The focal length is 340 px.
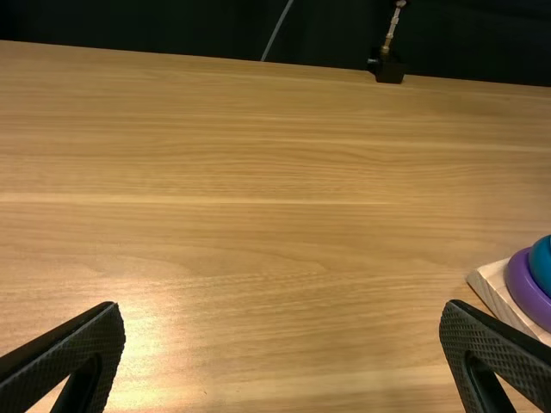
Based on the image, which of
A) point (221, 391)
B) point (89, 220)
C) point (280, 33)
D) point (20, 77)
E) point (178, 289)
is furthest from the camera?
point (280, 33)

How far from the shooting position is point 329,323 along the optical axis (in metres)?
0.231

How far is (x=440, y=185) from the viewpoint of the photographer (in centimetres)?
36.9

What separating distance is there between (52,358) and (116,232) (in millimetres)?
222

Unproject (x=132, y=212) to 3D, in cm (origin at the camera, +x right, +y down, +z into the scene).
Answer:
(-12.4, 0.6, 28.4)

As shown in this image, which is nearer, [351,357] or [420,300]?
[351,357]

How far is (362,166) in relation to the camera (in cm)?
37.8

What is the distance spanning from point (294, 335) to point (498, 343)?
0.172 metres

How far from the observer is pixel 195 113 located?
0.417 meters

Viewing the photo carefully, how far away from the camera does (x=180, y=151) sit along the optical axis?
35.6 cm

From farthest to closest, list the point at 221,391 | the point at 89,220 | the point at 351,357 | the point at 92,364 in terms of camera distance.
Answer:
the point at 89,220
the point at 351,357
the point at 221,391
the point at 92,364

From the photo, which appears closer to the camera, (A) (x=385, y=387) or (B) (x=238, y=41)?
(A) (x=385, y=387)

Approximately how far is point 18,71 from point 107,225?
32.9 cm

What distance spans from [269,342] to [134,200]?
17.1 cm

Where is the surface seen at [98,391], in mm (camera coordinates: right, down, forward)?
(-38, 39, 70)

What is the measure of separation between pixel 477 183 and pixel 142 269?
361 mm

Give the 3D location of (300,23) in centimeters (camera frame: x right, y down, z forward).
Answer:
(4.3, -34.6, 63.8)

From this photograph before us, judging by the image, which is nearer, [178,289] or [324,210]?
[178,289]

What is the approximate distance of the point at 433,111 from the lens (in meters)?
0.510

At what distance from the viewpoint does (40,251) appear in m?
0.244

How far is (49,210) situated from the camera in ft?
0.899

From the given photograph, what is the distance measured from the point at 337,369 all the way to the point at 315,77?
46.2 centimetres

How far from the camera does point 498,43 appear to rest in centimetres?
70.4
